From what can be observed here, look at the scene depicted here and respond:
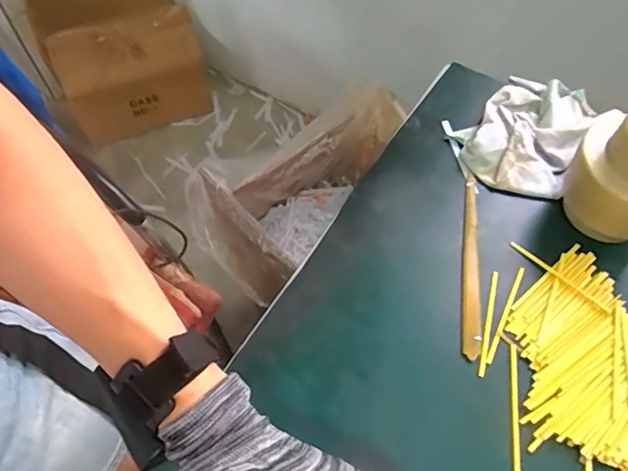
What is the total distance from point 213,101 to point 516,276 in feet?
4.100

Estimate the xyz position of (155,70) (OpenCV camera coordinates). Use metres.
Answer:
(-0.433, -0.451, 1.380)

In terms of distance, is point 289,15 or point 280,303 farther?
point 289,15

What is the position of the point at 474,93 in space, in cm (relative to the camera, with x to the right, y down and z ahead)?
(19.5, -17.2, 61.2)

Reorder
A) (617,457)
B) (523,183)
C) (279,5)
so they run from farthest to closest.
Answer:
(279,5) → (523,183) → (617,457)

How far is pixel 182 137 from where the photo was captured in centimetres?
147.1

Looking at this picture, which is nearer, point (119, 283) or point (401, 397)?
point (119, 283)

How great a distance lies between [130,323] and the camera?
0.885ft

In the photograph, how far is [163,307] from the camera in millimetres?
293

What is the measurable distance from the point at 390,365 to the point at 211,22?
1.423m

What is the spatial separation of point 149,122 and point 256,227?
2.493 ft

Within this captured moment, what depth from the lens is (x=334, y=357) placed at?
463 millimetres

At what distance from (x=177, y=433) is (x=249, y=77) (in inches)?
58.76

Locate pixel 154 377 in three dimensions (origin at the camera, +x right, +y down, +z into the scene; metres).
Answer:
(-0.085, 0.075, 0.268)

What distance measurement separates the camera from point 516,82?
0.630 meters

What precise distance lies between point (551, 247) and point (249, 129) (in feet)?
3.738

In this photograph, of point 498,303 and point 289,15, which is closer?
point 498,303

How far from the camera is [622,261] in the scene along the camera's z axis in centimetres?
51.2

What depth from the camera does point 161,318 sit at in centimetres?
28.4

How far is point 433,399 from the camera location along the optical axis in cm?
44.1

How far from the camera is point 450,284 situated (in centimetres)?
49.1

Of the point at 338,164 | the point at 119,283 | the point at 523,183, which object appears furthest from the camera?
the point at 338,164

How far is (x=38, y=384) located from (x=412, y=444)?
0.314 m
